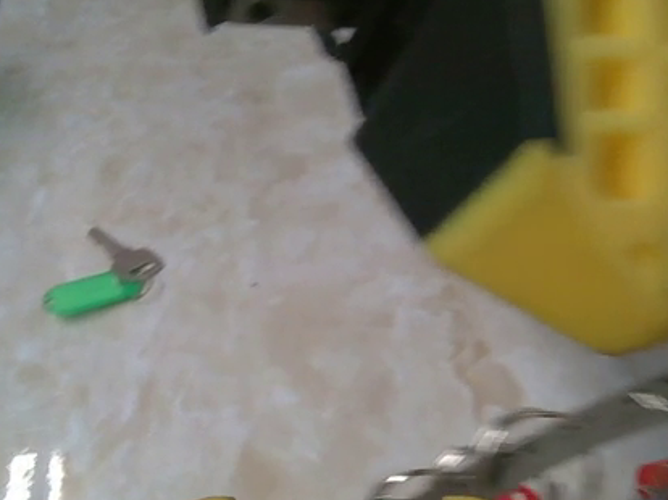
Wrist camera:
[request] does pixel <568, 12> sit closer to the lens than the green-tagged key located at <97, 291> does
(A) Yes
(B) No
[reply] A
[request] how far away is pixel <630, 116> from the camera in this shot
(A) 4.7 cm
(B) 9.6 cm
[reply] B
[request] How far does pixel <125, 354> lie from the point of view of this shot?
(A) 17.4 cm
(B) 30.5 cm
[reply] B
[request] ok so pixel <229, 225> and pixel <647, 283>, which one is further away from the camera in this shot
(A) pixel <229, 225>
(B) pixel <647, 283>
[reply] A
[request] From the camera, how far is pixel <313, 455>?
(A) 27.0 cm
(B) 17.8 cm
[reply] A
